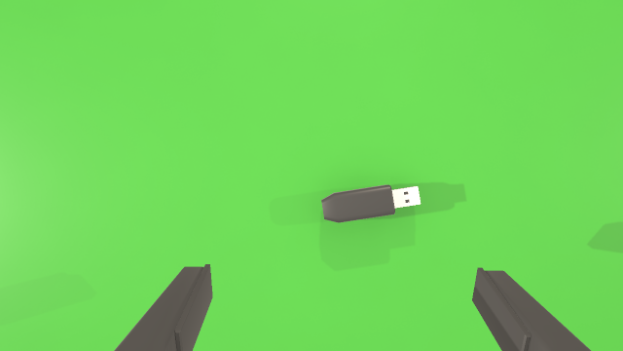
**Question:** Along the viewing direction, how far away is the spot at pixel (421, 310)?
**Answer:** 189 millimeters.

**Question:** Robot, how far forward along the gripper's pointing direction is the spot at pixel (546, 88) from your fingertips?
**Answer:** 87 millimeters.

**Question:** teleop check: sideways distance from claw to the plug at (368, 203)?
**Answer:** Right by 15 millimeters.

